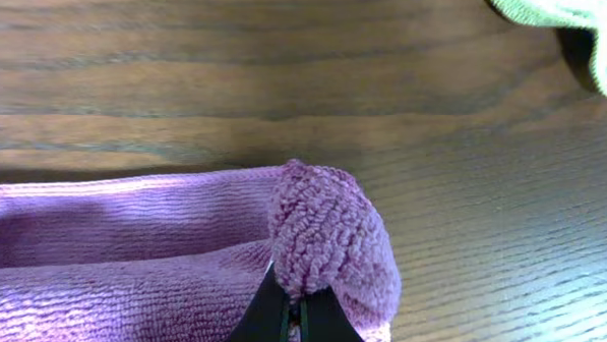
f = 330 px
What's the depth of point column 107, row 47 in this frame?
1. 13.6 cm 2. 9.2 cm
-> 1.
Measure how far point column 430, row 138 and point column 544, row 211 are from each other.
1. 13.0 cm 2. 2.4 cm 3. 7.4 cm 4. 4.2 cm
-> 3.
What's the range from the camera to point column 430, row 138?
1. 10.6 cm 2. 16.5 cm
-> 2.
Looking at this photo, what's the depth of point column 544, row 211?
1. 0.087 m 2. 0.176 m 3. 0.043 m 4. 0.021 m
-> 2.
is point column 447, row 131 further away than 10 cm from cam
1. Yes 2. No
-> 1.
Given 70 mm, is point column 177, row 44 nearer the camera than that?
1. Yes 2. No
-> 2.
